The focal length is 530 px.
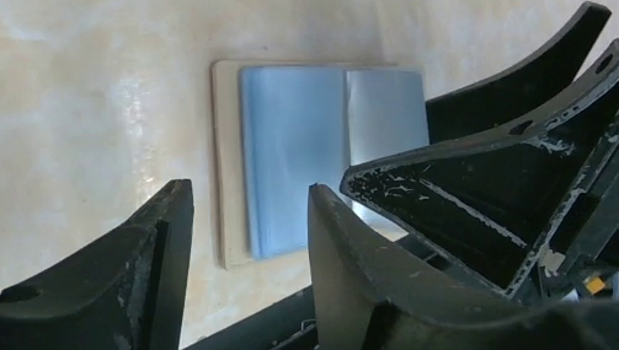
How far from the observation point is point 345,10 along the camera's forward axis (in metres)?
0.308

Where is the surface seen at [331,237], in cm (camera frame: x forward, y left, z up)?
(10.6, -0.4, -1.2)

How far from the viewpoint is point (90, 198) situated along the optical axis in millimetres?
220

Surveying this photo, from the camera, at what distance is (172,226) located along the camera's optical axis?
0.111 m

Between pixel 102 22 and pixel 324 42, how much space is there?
128 millimetres

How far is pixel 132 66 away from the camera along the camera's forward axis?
227 mm

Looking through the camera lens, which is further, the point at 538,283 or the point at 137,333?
the point at 538,283

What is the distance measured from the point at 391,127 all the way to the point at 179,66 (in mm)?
132

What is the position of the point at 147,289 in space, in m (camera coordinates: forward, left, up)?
(0.087, 0.027, -0.019)

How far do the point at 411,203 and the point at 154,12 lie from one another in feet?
0.464

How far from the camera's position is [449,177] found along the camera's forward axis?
0.727ft

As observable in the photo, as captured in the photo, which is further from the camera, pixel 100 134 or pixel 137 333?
pixel 100 134

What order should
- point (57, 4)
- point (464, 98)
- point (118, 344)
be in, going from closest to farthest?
point (118, 344) → point (57, 4) → point (464, 98)

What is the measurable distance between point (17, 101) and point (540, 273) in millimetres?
215

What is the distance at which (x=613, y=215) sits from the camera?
20.7 centimetres

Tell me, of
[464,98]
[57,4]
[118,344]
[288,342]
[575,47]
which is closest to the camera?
[118,344]

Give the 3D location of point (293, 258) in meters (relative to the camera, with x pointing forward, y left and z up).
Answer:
(0.297, 0.010, -0.045)

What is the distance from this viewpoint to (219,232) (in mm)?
265

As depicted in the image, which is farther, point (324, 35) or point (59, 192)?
point (324, 35)

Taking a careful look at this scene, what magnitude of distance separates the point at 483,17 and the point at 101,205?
30.8cm

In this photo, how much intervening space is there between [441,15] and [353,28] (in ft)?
0.280

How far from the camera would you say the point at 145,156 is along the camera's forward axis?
9.24 inches

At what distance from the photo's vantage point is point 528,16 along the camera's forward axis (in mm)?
439
